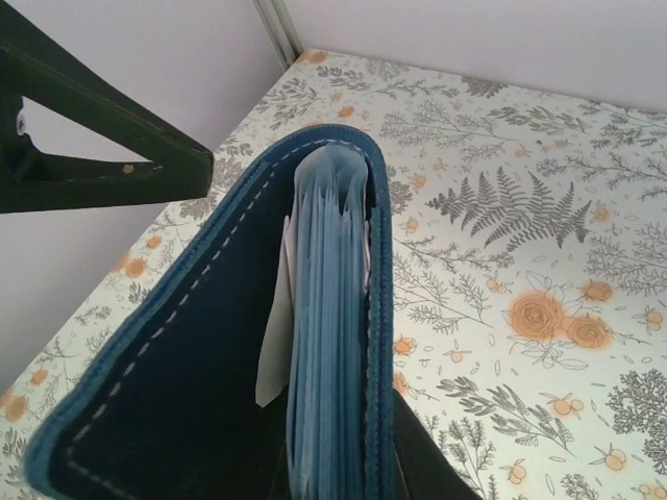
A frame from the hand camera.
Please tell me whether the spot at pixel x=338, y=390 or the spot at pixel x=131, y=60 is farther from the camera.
the spot at pixel x=131, y=60
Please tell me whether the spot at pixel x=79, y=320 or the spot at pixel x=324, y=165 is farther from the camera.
the spot at pixel x=79, y=320
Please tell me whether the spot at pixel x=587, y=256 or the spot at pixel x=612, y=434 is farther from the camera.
the spot at pixel x=587, y=256
